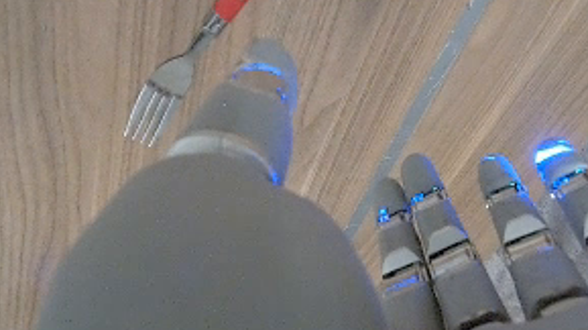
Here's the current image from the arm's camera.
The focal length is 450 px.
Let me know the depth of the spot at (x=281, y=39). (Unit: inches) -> approximately 13.6 inches
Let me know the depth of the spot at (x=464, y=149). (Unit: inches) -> approximately 18.5 inches
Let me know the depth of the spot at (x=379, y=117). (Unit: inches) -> approximately 16.2 inches
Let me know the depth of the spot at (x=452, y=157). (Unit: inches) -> approximately 18.6 inches
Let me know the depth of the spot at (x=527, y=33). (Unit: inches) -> approximately 15.3 inches
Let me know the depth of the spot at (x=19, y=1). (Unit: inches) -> approximately 11.8 inches
